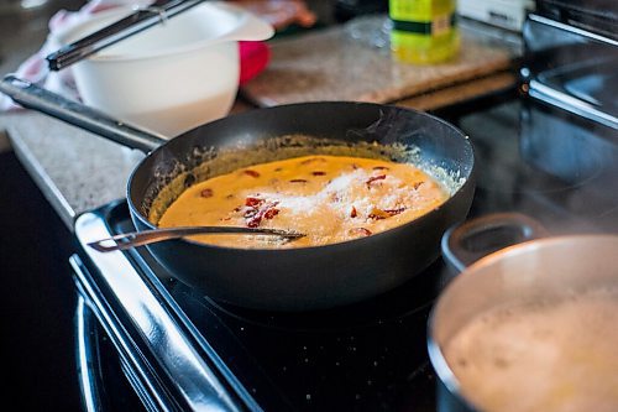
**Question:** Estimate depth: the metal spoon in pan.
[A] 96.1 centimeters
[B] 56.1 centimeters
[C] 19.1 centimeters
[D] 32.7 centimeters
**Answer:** [A]

